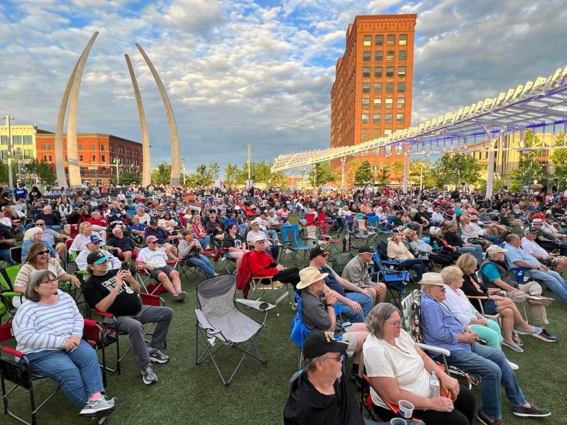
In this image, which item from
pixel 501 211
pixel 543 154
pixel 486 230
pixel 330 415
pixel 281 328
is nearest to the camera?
pixel 330 415

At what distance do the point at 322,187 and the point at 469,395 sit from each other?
30170 mm

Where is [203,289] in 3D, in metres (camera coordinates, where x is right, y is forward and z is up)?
(-1.02, 4.30, -0.99)

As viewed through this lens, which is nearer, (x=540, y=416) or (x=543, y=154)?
(x=540, y=416)

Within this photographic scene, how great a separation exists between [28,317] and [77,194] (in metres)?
21.3

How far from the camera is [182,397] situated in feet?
11.0

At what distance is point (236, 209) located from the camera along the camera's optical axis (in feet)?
44.2

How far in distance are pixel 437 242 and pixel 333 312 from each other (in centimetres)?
539

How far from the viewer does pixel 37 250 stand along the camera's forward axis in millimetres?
4236

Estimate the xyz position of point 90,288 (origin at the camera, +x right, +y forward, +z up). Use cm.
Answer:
(-212, 369, -84)

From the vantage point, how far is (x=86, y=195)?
69.5 feet

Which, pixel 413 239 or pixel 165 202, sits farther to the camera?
pixel 165 202

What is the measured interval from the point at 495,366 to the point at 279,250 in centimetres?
739

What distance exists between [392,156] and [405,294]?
66247 millimetres

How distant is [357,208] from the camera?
1649 centimetres

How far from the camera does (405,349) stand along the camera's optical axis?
8.94 feet

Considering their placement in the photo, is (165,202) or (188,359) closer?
(188,359)

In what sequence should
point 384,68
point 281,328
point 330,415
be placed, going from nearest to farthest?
point 330,415 < point 281,328 < point 384,68

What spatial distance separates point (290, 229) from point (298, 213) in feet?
29.9

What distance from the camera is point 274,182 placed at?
203 ft

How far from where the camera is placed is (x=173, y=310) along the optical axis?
18.6 ft

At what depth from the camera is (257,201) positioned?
18968 mm

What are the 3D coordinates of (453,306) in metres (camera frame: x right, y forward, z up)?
(1.94, 3.84, -1.08)
